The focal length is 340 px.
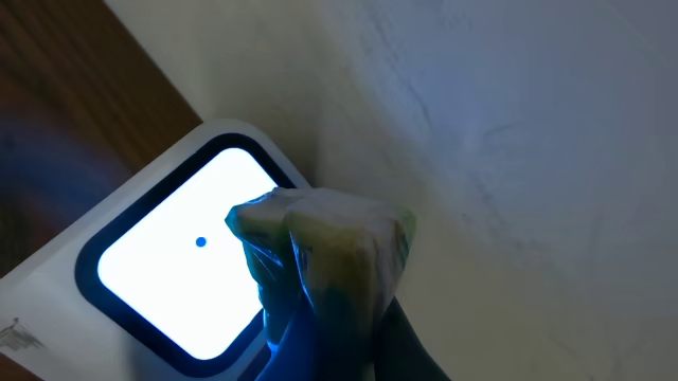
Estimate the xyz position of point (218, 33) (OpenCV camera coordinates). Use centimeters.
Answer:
(-6.6, -8.8, 19.4)

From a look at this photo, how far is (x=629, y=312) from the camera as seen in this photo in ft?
0.615

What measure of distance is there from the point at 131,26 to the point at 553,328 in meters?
0.330

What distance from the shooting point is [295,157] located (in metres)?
0.225

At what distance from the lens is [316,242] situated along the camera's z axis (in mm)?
76

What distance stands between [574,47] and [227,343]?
0.182m

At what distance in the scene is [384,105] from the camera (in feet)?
0.582

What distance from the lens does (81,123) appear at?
186 mm

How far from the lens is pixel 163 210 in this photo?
134 millimetres

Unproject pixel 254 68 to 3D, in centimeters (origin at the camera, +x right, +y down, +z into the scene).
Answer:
(-4.7, -7.0, 19.8)

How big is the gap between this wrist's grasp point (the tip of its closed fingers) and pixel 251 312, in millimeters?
69

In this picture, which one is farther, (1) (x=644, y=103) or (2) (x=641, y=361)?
(2) (x=641, y=361)

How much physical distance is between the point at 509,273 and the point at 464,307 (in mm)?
48

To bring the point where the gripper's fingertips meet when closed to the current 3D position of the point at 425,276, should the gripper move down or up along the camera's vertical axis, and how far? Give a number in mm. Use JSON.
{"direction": "down", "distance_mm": 26}

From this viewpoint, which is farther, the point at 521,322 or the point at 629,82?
the point at 521,322

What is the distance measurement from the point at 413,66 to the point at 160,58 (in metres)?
0.165

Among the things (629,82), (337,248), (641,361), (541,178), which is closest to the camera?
(337,248)

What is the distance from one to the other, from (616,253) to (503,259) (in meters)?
0.053

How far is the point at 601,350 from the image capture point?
212 millimetres

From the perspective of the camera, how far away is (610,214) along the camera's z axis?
16.1 centimetres

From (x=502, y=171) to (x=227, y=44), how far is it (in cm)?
16.6

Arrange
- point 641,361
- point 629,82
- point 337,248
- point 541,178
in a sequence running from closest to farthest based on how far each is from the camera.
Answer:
point 337,248
point 629,82
point 541,178
point 641,361

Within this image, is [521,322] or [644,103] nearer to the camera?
[644,103]

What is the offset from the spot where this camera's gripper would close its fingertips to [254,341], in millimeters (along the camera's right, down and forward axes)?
(-35, 32, 55)

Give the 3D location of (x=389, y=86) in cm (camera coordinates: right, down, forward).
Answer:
(2.7, -5.1, 17.1)

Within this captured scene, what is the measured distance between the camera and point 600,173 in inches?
6.01

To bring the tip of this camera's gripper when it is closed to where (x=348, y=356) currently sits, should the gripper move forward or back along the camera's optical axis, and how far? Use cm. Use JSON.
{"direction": "back", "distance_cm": 1.9}
